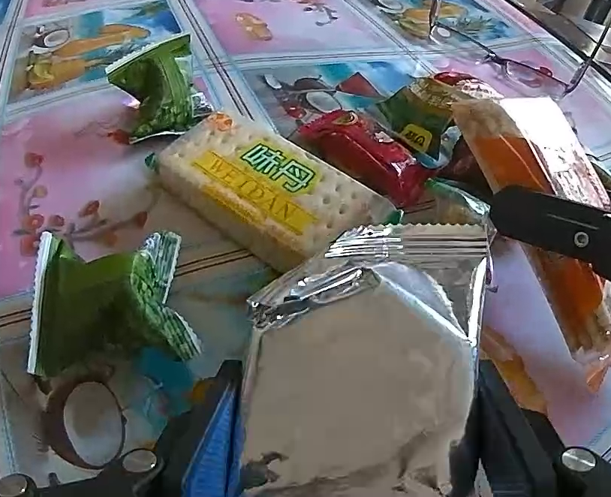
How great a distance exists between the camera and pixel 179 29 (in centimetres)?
30.5

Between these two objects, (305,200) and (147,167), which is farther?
(147,167)

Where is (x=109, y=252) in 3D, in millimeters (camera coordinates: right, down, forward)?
(-81, 2, 178)

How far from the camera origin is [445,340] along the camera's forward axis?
10.1 cm

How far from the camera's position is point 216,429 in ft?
0.29

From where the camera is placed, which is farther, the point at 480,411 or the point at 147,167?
the point at 147,167

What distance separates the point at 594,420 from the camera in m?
0.15

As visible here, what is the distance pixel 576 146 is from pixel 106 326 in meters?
0.20

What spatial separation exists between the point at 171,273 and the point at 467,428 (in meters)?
0.11

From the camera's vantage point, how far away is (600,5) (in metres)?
2.06

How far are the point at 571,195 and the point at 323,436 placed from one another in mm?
129

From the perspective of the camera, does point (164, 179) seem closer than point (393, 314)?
No

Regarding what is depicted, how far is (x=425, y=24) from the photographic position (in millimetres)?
370

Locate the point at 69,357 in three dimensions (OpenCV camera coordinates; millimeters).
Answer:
(-79, 35, 135)

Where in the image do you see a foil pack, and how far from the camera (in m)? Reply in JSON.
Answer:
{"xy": [362, 381], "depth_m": 0.097}

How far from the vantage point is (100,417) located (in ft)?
0.45

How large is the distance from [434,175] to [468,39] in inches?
8.52

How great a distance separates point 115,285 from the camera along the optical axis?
135 mm
